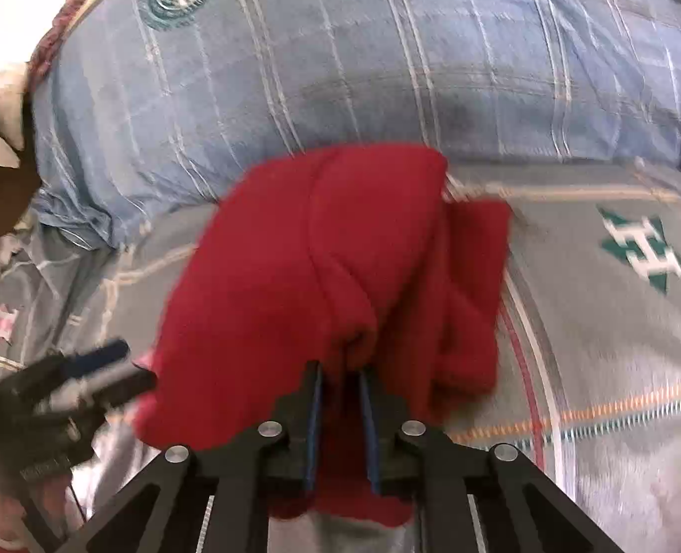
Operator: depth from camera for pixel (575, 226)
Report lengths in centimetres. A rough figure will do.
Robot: Roughly 19 centimetres from the viewpoint.
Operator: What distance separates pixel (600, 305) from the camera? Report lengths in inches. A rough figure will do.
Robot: Estimated at 6 inches.
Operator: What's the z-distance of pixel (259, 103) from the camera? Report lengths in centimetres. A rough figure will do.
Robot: It's roughly 30 centimetres from the lens.
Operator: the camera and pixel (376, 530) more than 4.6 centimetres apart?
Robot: Yes.
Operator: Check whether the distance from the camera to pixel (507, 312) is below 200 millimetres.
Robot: Yes.
